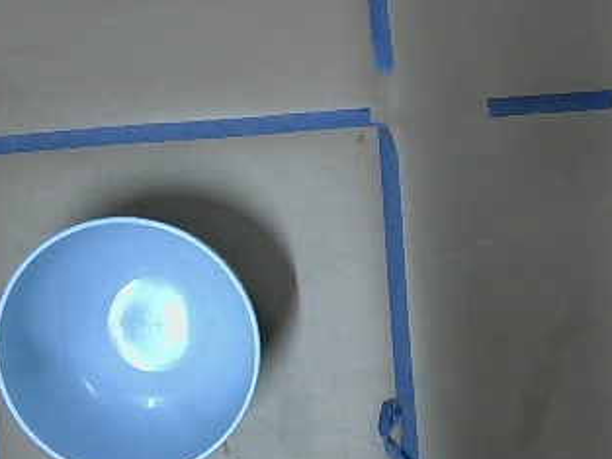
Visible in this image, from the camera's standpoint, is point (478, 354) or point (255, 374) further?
point (478, 354)

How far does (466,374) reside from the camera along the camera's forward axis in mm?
507

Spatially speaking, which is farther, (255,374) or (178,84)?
(178,84)

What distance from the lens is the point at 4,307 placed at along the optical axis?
18.79 inches

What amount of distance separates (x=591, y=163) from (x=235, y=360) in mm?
222

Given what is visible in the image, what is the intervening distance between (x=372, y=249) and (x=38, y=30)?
21.9 cm

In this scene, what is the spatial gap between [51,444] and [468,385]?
0.734 feet

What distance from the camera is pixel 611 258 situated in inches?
19.20

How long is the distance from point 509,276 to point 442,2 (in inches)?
6.09

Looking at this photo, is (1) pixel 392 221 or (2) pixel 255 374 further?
(1) pixel 392 221

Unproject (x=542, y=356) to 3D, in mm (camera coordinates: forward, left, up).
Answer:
(500, -132, -71)

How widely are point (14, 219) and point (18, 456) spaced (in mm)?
138

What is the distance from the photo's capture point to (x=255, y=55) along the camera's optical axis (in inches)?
19.43

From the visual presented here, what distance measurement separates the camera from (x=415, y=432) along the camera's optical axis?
51.6 centimetres

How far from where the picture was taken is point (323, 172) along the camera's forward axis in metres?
0.500

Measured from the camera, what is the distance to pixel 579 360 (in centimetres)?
49.8

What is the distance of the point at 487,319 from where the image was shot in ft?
1.644

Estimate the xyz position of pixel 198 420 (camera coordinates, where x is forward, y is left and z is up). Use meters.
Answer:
(0.502, 0.057, -0.103)

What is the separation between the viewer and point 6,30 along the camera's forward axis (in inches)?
19.95

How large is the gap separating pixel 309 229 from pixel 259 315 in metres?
0.057

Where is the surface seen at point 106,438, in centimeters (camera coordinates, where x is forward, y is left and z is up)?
(50.3, 10.6, -11.2)
